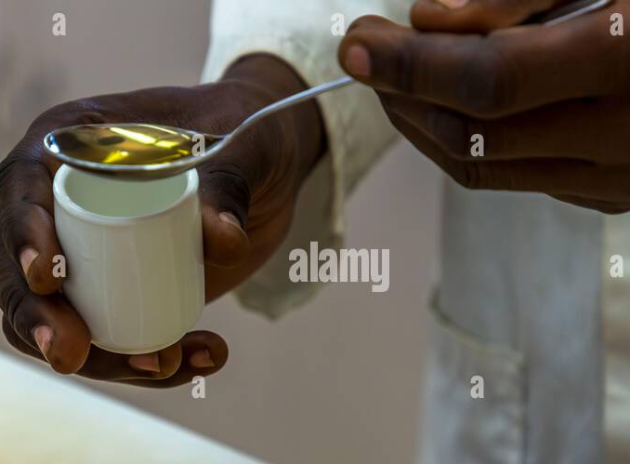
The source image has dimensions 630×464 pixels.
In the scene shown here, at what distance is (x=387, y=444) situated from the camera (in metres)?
2.07

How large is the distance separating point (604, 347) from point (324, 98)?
286 millimetres

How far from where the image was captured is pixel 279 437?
214 centimetres

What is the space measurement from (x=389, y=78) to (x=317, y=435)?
1527 millimetres

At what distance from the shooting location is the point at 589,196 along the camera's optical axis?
0.72 m

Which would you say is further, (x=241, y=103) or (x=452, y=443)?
(x=452, y=443)

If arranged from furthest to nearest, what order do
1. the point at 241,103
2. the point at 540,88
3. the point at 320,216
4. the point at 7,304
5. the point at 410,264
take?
1. the point at 410,264
2. the point at 320,216
3. the point at 241,103
4. the point at 7,304
5. the point at 540,88

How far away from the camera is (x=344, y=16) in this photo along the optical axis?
1.02 meters

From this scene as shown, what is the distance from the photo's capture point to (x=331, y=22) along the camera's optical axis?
3.27ft

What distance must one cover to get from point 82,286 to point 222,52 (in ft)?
1.11

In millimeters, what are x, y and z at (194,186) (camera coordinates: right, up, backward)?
(-62, 23, -689)

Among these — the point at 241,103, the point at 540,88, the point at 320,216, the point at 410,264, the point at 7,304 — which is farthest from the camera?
the point at 410,264

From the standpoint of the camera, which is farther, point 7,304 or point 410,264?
point 410,264

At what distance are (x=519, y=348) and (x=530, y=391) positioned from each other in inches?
1.4

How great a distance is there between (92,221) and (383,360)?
140 cm

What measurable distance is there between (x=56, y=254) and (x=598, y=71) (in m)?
0.29

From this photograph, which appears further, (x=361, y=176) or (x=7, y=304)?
(x=361, y=176)

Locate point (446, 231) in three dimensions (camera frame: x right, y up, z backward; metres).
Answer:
(0.11, 0.00, -1.14)

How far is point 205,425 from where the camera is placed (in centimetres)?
219

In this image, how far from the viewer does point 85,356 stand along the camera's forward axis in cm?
70

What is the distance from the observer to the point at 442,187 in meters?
1.15

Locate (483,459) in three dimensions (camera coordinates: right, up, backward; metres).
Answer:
(0.14, -0.19, -1.11)

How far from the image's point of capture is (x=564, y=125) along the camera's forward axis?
0.66m
